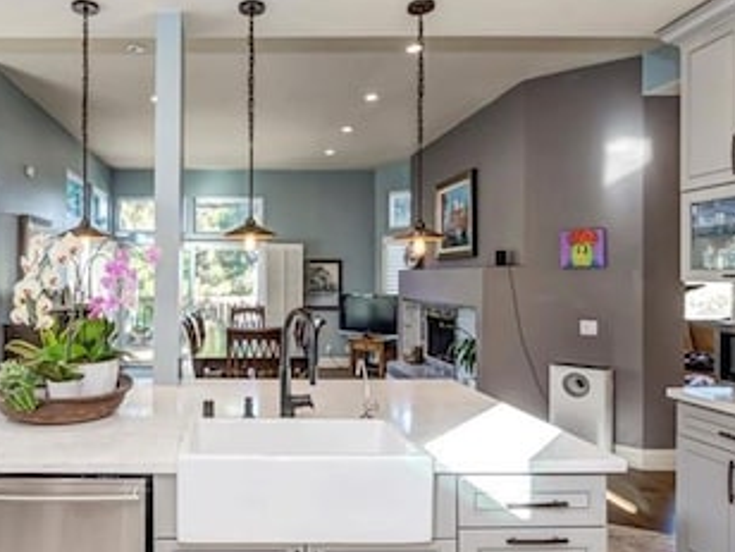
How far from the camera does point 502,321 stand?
5422mm

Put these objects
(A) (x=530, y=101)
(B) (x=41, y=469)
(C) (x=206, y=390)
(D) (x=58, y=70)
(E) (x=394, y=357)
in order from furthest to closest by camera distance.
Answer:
(E) (x=394, y=357)
(A) (x=530, y=101)
(D) (x=58, y=70)
(C) (x=206, y=390)
(B) (x=41, y=469)

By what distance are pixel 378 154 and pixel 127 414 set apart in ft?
20.1

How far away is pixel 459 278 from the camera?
19.5ft

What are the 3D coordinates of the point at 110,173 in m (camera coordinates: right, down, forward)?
(-3.54, -1.41, 8.26)

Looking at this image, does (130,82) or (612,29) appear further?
(130,82)

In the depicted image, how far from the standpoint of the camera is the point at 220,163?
8230 millimetres

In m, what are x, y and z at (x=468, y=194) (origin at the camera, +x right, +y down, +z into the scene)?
(0.88, -0.75, 6.22)

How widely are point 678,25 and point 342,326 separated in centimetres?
583

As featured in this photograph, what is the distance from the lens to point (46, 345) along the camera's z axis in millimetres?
2131

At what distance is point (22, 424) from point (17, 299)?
436 millimetres

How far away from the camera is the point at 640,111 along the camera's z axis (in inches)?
194

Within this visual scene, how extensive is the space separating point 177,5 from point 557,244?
343 centimetres

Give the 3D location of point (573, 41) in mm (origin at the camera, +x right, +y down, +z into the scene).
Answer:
(1290, -1525, 4527)

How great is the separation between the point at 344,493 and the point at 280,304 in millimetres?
7003

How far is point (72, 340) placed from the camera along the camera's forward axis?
2.17 metres

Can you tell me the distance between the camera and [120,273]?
214cm

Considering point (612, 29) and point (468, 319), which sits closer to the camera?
point (612, 29)

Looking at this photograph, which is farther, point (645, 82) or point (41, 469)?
point (645, 82)

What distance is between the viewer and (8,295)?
4.36 m

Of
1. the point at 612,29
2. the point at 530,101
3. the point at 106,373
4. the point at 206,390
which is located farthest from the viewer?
the point at 530,101

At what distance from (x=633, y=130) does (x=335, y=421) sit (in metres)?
3.63

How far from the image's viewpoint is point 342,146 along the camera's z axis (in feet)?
24.6
